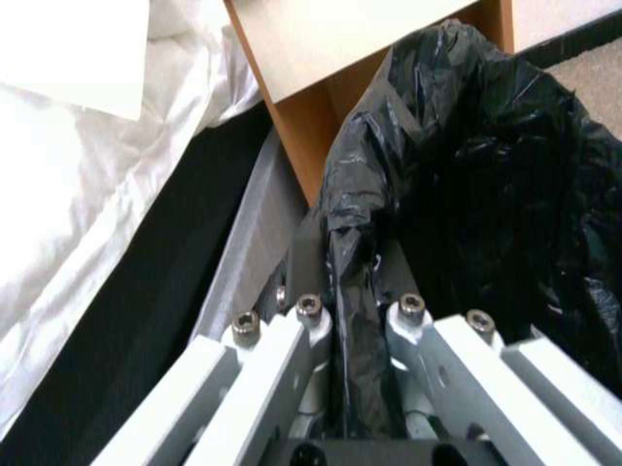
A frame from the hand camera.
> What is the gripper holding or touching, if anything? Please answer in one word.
Bag
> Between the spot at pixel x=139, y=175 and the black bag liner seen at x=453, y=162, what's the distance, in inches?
Roughly 13.4 in in a straight line.
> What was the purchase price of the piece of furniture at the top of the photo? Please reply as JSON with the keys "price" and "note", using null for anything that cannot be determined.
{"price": null, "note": "The purchase price cannot be determined from the photo."}
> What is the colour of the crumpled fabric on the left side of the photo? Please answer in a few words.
White
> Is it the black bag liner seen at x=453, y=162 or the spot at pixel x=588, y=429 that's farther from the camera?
I think the black bag liner seen at x=453, y=162.
